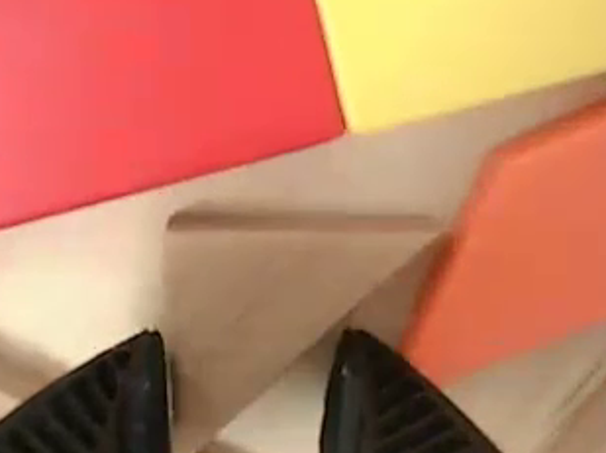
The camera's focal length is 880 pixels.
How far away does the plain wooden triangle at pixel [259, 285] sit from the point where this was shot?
Measured from the camera, the plain wooden triangle at pixel [259, 285] is 11.3 cm away.
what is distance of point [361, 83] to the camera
Along the camera's viewing axis, point [361, 83] is 10.6 cm out.
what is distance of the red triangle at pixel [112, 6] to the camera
The camera sees the red triangle at pixel [112, 6] at a depth of 10.2 cm.
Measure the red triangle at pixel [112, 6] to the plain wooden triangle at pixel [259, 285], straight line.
The distance from the red triangle at pixel [112, 6] to the plain wooden triangle at pixel [259, 285] is 3.9 cm.
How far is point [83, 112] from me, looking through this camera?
Seen from the camera, point [83, 112] lies at a depth of 10.5 cm.
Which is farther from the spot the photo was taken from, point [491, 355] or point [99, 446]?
Of the pair point [491, 355] and point [99, 446], the one farther out is point [491, 355].
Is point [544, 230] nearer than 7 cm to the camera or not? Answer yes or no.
No.
